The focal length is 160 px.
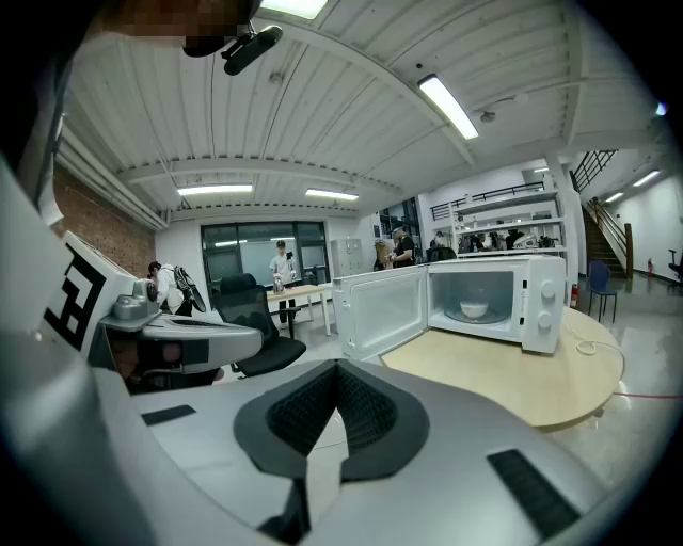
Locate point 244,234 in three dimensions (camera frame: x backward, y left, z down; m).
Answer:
(-3.951, 2.536, -1.284)

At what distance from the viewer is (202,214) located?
3151 millimetres

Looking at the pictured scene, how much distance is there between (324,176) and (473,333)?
3217 mm

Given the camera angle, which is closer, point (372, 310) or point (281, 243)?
point (372, 310)

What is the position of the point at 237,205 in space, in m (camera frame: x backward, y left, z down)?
(-3.575, 2.617, -1.977)

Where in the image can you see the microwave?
[546,304]

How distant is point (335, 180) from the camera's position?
2897 mm

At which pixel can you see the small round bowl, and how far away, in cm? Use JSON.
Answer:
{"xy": [474, 310], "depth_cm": 46.6}

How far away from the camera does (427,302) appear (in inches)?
22.53

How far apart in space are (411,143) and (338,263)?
346.1 centimetres

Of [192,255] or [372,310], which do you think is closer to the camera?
[372,310]

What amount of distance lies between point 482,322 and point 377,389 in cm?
60.0

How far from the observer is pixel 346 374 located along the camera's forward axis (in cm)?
9.2

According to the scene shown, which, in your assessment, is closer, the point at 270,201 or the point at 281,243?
the point at 281,243

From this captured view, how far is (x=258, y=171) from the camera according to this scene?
217.3 cm

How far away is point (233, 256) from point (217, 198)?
1.516m

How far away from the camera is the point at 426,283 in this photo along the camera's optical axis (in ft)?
1.847

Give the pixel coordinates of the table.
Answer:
(512, 375)

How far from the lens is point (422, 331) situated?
562 millimetres

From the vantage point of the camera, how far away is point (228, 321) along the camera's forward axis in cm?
126.1
